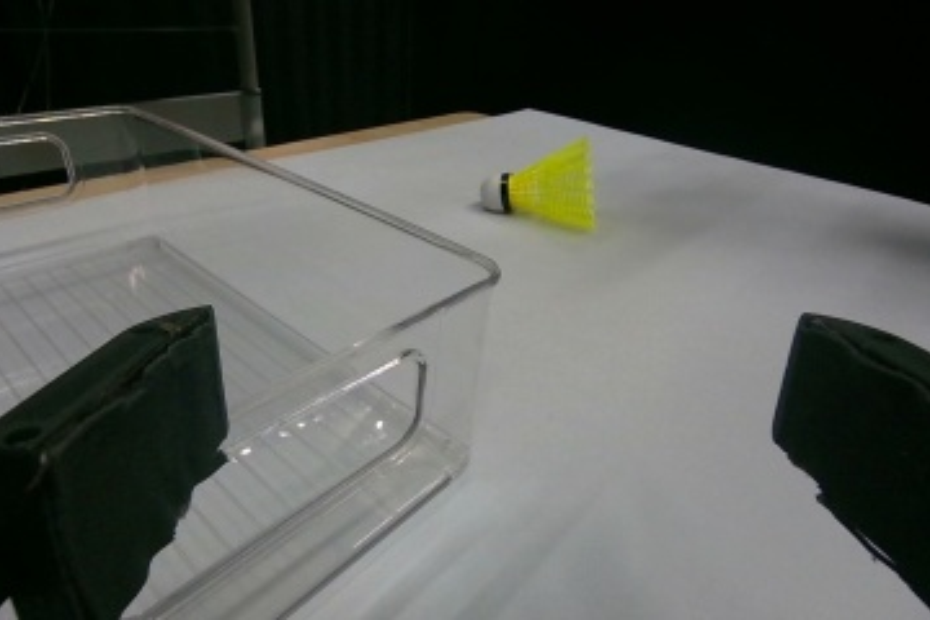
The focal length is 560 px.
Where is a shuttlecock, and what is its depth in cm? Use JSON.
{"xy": [551, 184], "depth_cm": 39.2}
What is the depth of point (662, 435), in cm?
22.6
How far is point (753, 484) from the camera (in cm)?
20.8
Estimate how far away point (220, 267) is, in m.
0.30
